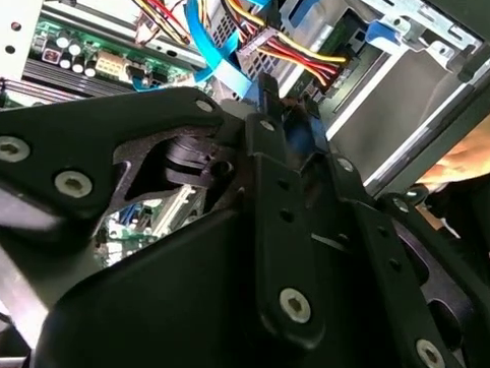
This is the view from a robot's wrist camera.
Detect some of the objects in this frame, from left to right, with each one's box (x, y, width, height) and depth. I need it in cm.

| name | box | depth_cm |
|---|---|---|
| green circuit board | [33, 18, 158, 63] | 29.3 |
| green circuit board | [288, 21, 60, 78] | 21.2 |

